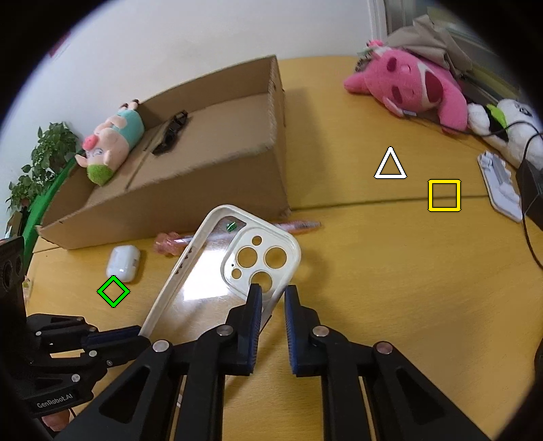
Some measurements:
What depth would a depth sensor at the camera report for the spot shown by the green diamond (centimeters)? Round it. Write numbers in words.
eighteen centimetres
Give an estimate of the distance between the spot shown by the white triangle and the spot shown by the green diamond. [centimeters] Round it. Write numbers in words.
thirty-five centimetres
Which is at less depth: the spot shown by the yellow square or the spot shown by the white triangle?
the spot shown by the yellow square
